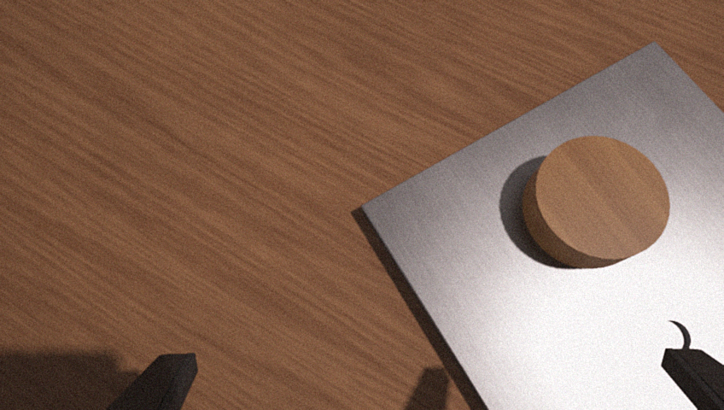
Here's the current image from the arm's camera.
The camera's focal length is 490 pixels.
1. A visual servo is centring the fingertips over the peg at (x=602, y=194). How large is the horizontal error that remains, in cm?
9.7 centimetres
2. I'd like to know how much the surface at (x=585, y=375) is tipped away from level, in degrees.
0°
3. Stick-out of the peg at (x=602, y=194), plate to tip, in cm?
1.8 centimetres
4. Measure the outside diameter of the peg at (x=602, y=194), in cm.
5.0 centimetres
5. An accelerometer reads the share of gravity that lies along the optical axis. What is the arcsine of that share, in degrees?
71°
